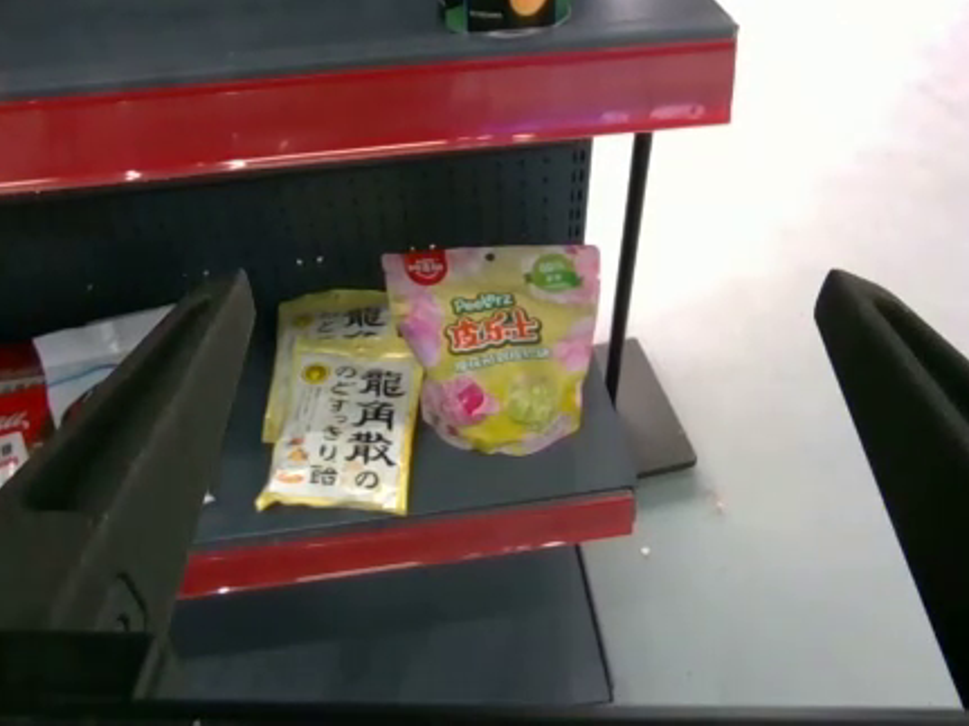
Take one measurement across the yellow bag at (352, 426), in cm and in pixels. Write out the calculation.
Real span: about 11.9 cm
Opposite edges: (287, 419), (412, 433)
Apparent span = sqrt((412 - 287)^2 + (433 - 419)^2) = 126 px
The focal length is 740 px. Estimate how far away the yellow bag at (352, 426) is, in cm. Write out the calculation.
Distance from the camera = focal length * real span / apparent span = 740 * 11.9 / 126 = 69.9 cm
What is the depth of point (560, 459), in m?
0.692
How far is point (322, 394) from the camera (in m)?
0.721
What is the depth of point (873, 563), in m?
1.226
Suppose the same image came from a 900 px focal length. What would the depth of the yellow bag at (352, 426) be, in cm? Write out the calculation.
Distance from the camera = focal length * real span / apparent span = 900 * 11.9 / 126 = 85.0 cm
